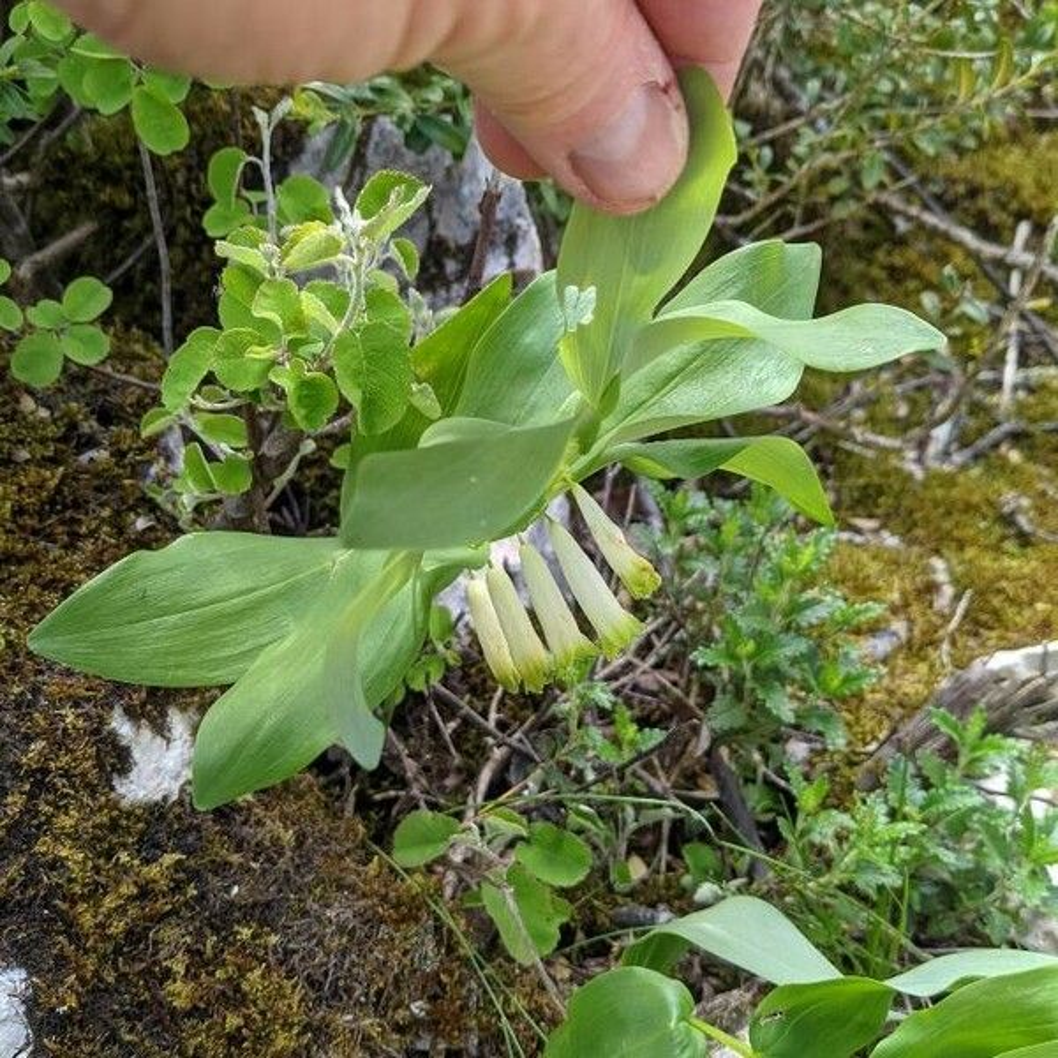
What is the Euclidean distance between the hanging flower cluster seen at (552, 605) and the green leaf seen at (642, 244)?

Roughly 123 mm.

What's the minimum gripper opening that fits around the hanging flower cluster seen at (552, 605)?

About 59 mm, judging by the image.

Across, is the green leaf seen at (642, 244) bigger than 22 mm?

yes

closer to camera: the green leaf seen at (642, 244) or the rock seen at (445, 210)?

The green leaf is nearer.

